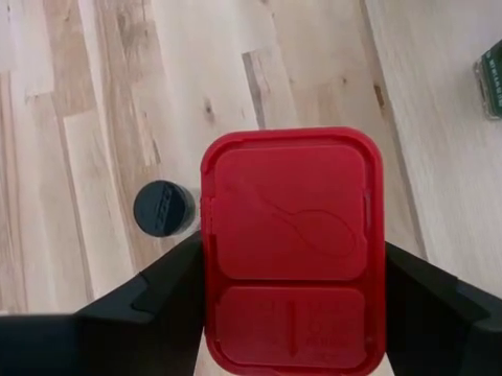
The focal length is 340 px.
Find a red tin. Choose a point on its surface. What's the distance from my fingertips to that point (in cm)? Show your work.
Where the fingertips would meet: pixel (289, 249), depth ≈ 10.9 cm
Red tin: pixel (292, 251), depth ≈ 8.5 cm
Forward = object depth - fingertip depth = 8.5 - 10.9 = -2.4 cm
Right of the fingertips ≈ -0.2 cm
Down from the fingertips ≈ -0.4 cm
Distance = sqrt(forward^2 + right^2 + down^2) = sqrt((-2.4)^2 + (-0.2)^2 + (-0.4)^2) = 2.4 cm
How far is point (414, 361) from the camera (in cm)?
7.5
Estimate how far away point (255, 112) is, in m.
0.38
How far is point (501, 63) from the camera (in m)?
0.19
